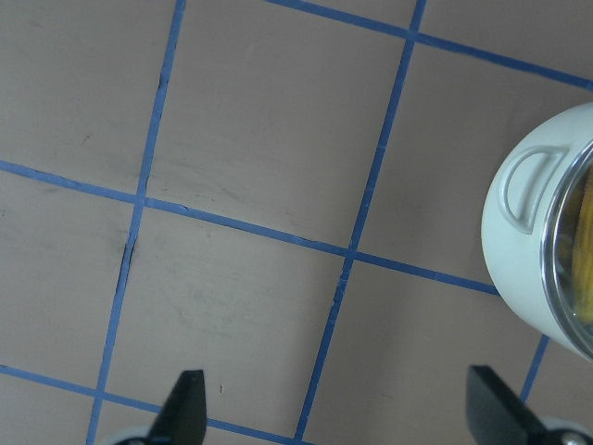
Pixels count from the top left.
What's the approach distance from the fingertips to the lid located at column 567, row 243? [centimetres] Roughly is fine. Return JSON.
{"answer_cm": 26}
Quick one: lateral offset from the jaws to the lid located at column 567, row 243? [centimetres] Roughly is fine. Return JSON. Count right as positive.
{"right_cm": 25}
